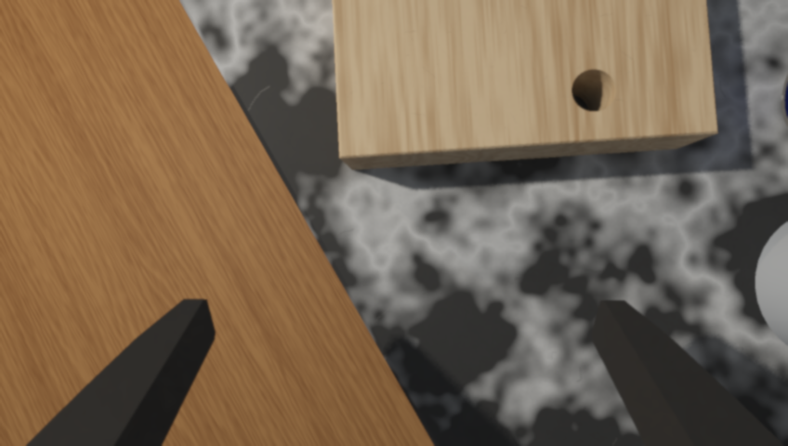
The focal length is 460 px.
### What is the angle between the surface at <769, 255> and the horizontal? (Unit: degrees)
90

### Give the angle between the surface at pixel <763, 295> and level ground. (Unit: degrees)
90

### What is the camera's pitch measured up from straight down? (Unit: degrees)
5

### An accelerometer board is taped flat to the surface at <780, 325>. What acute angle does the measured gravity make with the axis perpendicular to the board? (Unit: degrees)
90

